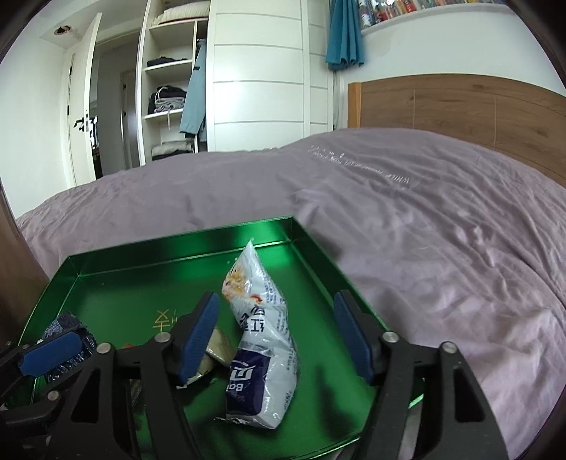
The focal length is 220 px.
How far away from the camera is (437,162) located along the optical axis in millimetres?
328

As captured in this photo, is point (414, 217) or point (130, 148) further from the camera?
point (130, 148)

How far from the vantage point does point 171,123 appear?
1.228m

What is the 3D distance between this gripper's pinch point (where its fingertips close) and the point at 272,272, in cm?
6.9

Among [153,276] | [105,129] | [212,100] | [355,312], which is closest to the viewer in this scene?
[355,312]

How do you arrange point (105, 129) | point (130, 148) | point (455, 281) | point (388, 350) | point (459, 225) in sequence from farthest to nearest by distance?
point (130, 148) > point (105, 129) > point (459, 225) > point (455, 281) > point (388, 350)

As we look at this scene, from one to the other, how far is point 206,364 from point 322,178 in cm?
38.4

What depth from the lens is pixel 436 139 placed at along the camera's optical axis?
0.385m

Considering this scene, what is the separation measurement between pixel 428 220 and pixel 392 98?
93.3 centimetres

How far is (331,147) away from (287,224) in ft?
1.991

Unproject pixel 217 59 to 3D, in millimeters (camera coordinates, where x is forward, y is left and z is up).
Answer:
(935, 352, 1062)

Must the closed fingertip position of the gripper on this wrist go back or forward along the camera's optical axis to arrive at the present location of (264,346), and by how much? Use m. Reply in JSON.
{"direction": "back", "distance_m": 0.035}

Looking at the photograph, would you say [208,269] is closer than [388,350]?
No

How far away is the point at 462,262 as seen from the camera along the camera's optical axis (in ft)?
0.572

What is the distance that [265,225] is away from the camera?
0.748 ft

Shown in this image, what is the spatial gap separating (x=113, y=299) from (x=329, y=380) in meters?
0.195

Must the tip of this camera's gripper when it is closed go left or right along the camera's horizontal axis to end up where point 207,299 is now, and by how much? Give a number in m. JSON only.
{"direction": "left", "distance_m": 0.035}

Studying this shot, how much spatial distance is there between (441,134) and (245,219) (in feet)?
2.882

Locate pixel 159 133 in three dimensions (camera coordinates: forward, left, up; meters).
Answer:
(1.329, 0.885, 0.786)

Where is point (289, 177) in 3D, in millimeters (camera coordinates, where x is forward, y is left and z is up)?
(413, -24, 118)

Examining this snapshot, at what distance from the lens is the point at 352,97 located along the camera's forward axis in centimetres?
106.5

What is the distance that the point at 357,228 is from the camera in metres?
0.230

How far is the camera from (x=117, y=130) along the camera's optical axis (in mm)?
2054

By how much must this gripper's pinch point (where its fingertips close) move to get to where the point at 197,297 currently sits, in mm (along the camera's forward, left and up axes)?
(41, 68, -13)

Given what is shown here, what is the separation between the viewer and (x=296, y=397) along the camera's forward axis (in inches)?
3.91

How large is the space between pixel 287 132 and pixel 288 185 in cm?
111.0
